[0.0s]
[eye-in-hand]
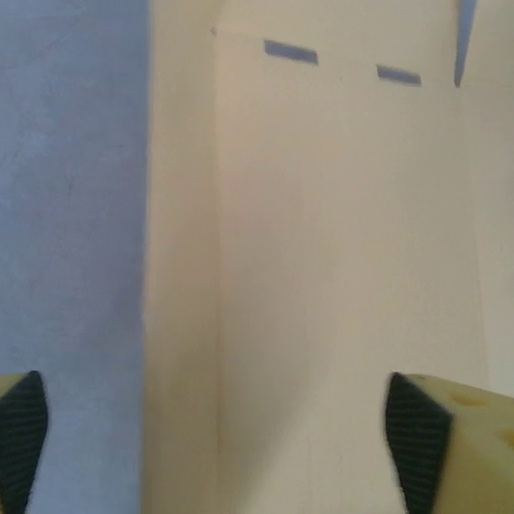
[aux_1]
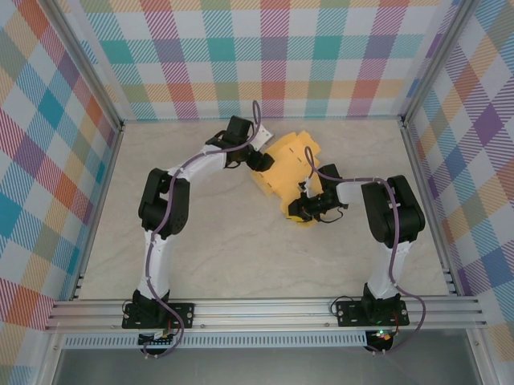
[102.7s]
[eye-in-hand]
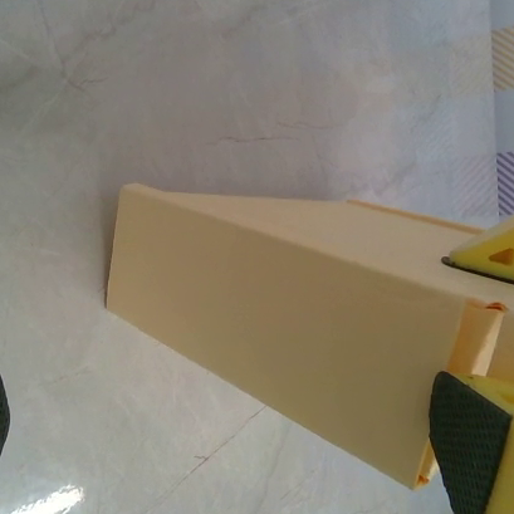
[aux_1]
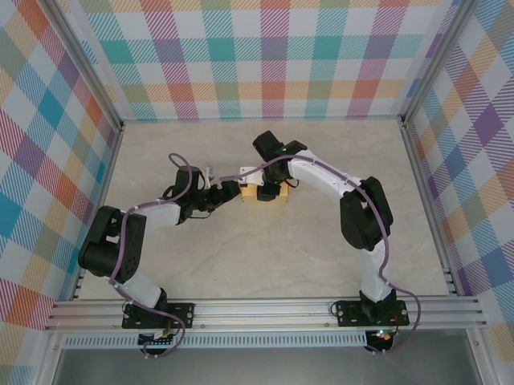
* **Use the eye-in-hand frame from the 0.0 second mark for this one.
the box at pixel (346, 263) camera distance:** 180 millimeters
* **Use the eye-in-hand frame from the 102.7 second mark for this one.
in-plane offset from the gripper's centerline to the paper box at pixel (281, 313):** Right by 16 millimeters, up by 1 millimeter
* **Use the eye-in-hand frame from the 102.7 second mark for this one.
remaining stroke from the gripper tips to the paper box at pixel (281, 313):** 26 millimeters
